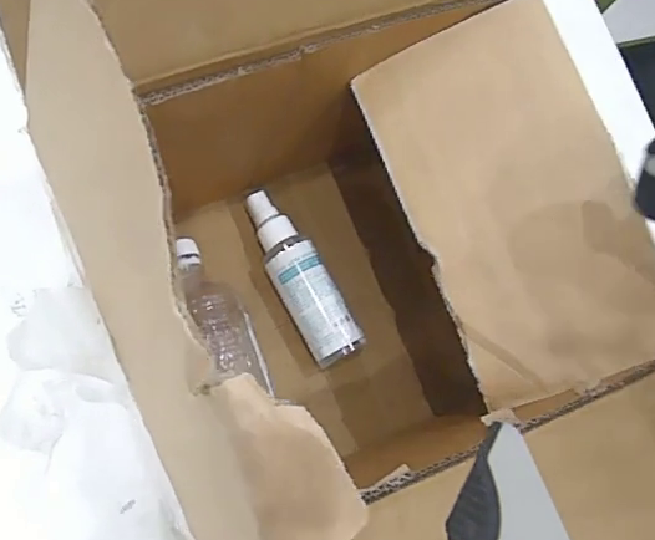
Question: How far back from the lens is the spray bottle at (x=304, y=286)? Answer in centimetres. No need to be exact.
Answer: I'd say 44 centimetres.

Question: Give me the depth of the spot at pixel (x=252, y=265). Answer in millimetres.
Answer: It's 469 millimetres away.

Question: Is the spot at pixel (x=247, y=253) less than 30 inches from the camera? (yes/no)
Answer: Yes

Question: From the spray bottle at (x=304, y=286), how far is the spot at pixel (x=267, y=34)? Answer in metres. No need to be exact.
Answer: Estimated: 0.17 metres.

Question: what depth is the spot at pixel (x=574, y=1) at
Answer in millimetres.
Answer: It's 675 millimetres away.

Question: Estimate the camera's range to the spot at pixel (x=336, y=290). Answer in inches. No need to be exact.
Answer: The spot at pixel (x=336, y=290) sits about 18 inches away.

